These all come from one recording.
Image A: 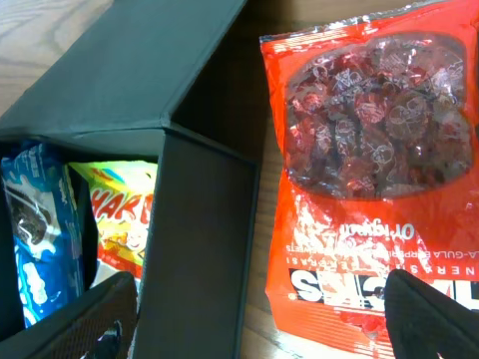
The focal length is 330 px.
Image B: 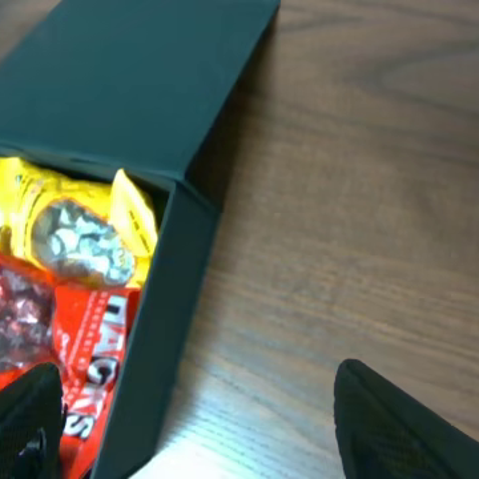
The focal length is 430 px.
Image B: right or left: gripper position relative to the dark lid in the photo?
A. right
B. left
A
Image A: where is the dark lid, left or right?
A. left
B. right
A
